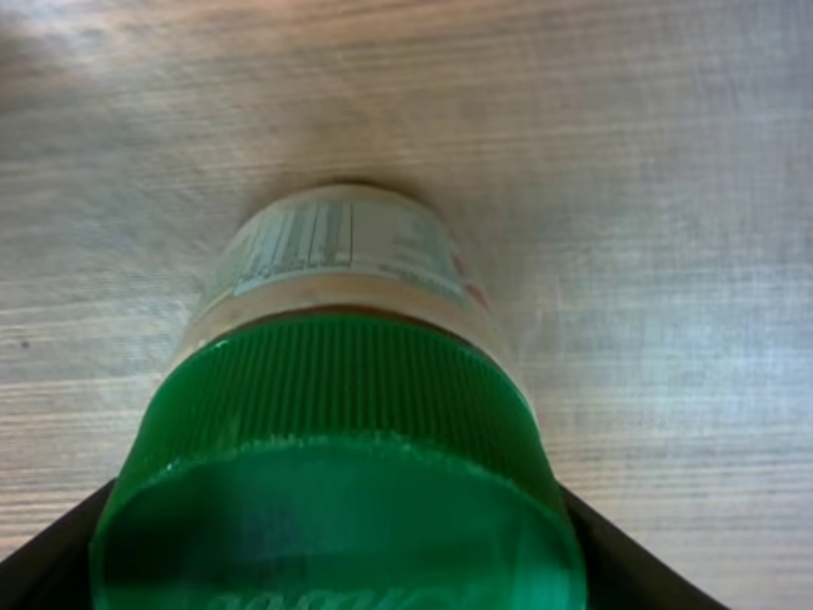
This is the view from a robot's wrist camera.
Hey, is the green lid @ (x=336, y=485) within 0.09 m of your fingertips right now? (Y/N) Y
